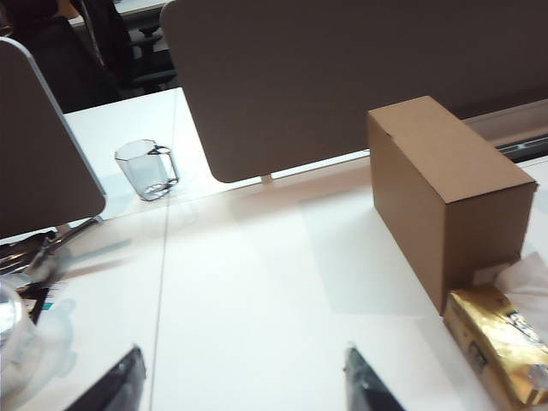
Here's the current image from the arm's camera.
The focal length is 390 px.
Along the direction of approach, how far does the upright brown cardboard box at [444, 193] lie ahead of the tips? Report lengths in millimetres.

~275 millimeters.

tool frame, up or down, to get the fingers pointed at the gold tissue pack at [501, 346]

Down.

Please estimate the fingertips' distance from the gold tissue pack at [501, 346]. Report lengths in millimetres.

~359 millimeters.

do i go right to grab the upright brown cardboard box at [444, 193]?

Yes.

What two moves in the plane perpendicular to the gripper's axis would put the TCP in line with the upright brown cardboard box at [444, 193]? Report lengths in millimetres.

165 millimeters to the right; 94 millimeters down.

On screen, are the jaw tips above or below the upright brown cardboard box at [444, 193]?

Below.

